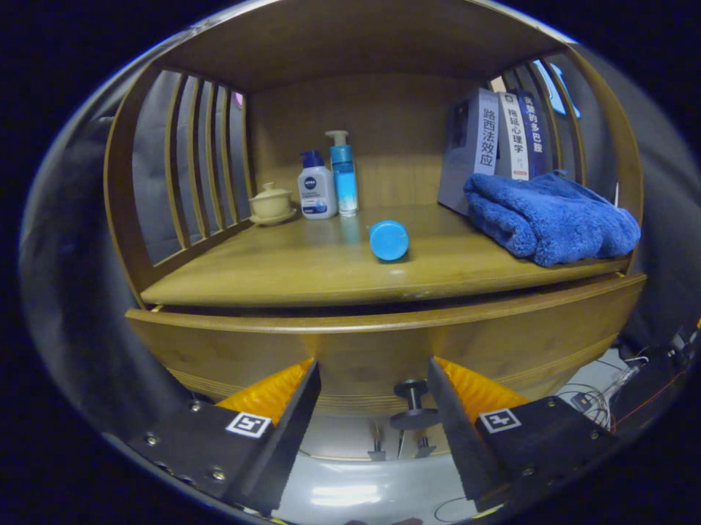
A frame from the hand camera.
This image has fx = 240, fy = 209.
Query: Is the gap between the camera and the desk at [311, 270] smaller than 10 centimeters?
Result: No.
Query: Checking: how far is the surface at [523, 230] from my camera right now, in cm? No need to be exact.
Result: The camera is 15 centimeters from the surface at [523, 230].
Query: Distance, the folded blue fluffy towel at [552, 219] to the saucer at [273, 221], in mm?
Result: About 405 millimeters, straight-line.
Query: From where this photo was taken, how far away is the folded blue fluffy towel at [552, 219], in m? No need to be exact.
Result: Close to 0.13 meters.
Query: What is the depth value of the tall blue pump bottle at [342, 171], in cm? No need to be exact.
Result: About 39 centimeters.
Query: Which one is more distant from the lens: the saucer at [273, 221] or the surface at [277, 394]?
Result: The saucer at [273, 221], I'd say.
